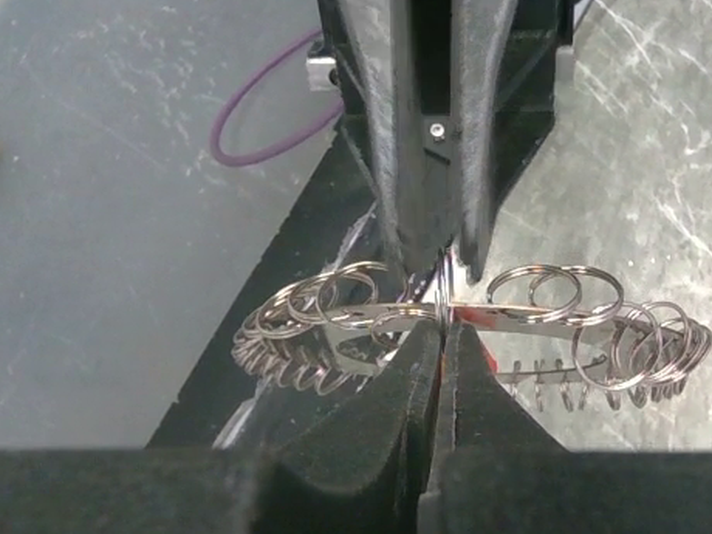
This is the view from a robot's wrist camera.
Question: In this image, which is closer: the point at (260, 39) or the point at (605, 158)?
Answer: point at (605, 158)

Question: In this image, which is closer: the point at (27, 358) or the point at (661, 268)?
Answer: point at (661, 268)

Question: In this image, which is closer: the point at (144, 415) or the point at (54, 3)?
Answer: point at (144, 415)

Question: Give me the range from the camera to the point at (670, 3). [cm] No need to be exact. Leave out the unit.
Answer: 48

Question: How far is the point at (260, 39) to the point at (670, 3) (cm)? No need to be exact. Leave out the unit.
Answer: 33

